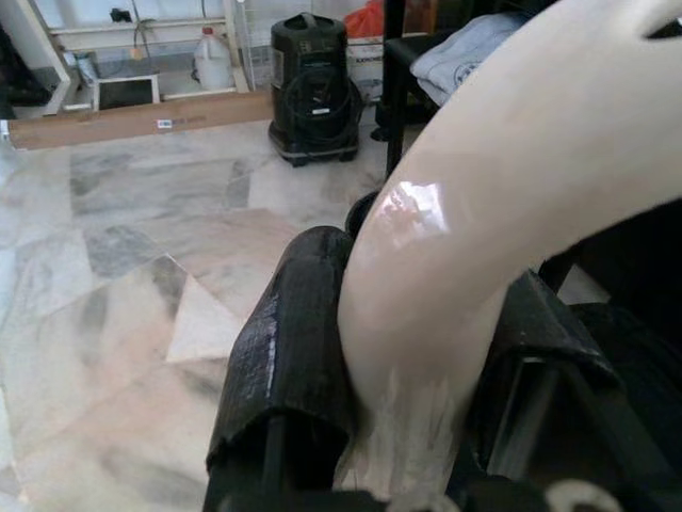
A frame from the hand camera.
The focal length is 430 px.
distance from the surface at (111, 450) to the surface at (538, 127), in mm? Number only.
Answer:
951
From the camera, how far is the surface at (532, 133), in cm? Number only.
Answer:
6.4
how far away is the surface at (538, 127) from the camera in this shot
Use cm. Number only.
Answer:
6.3
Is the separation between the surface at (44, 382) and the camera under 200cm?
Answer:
Yep
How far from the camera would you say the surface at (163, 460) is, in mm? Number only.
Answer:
784
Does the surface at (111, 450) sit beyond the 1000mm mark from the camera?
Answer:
Nope
